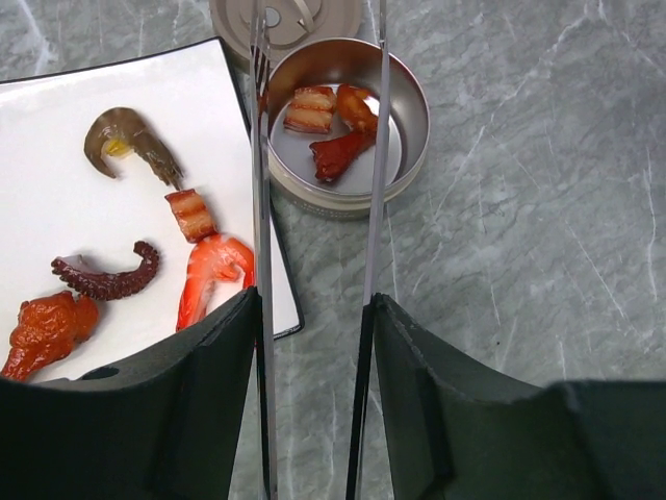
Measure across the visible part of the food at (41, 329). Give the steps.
Physical size ~ 3.9 cm
Opposite edges: (26, 301), (59, 359)
Size in the image = sqrt((59 - 26)**2 + (359 - 301)**2) = 67 px
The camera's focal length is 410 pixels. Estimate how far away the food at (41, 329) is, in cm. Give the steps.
Depth = focal length * physical size / size in the image = 410 * 3.9 / 67 = 23.9 cm
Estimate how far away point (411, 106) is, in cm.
28.6
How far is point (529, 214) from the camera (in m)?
0.324
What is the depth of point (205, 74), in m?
0.285
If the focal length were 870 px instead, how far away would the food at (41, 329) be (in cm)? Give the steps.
Depth = focal length * physical size / size in the image = 870 * 3.9 / 67 = 50.6 cm
